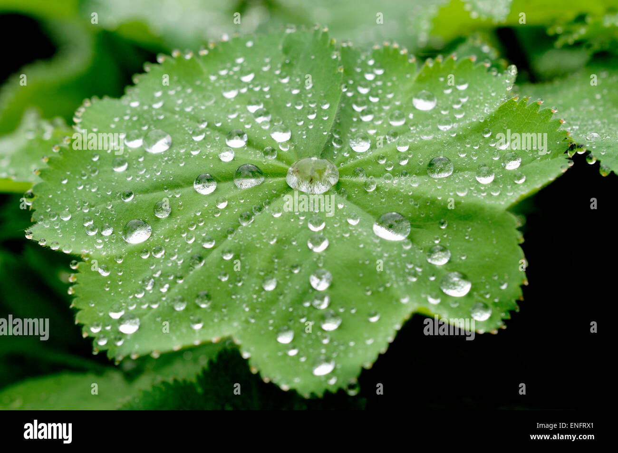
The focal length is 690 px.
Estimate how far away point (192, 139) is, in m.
0.110
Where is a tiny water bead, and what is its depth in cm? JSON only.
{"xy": [312, 175], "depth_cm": 10.4}
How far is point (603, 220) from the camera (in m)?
0.112
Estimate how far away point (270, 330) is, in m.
0.093
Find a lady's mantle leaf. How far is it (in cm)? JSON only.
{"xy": [264, 234], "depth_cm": 10.0}
